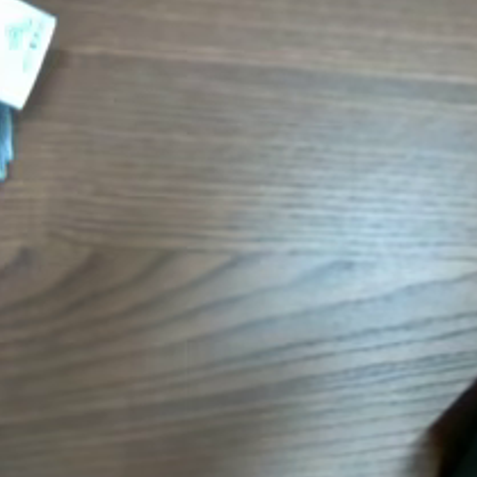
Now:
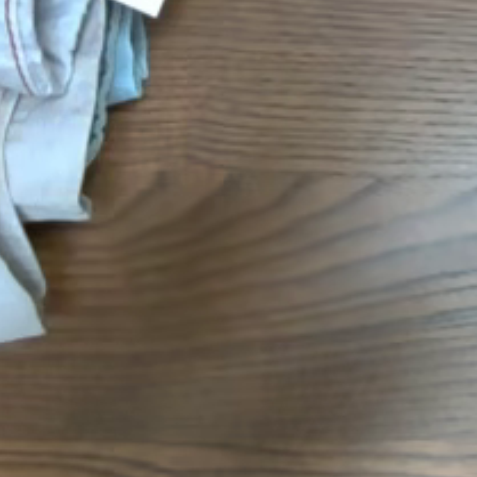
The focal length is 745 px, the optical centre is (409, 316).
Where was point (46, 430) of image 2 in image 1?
out of view
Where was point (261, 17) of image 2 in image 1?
[126, 106]
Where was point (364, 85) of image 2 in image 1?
[224, 170]
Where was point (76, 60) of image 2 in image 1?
out of view
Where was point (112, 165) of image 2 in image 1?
out of view
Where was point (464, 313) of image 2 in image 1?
[320, 379]
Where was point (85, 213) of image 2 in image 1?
out of view
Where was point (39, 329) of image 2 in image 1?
out of view
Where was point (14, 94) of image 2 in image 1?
out of view
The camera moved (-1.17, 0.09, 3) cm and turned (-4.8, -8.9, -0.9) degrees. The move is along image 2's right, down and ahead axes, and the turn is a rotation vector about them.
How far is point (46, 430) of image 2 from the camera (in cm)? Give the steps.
In image 1: out of view, so can't triangulate
Depth ≈ 33.2 cm
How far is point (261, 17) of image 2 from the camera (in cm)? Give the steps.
In image 1: (126, 106)
Lens distortion: small
With the camera's turn undone = (126, 106) rotated by (4.8, 8.9, 0.9) degrees = (250, 45)
Parallax in y = 45 - 17 = 28 px
Pixels from centre = 45 - 316 = -271 px
Depth = (focal length * move down - pixels from centre * move ahead) / parallax = (745 * 0.09 - (-271) * 3) / 28 = (67.05 - (-813)) / 28 = 880.05 / 28 = 31.4 cm
